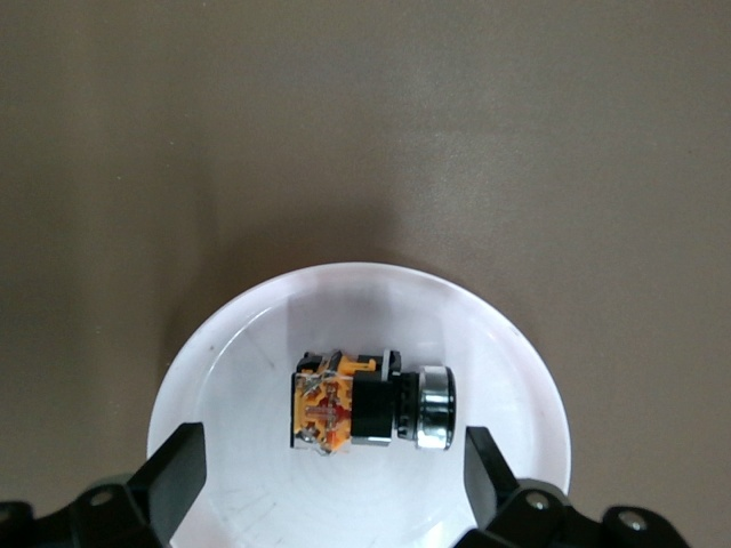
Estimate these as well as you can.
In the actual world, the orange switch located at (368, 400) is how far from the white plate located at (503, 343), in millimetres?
62mm

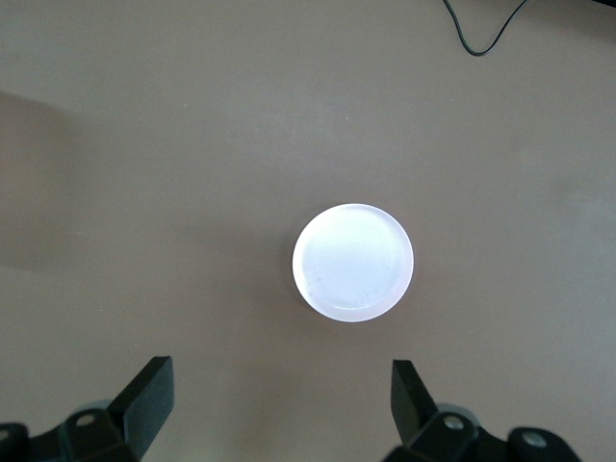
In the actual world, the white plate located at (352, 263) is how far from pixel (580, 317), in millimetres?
387mm

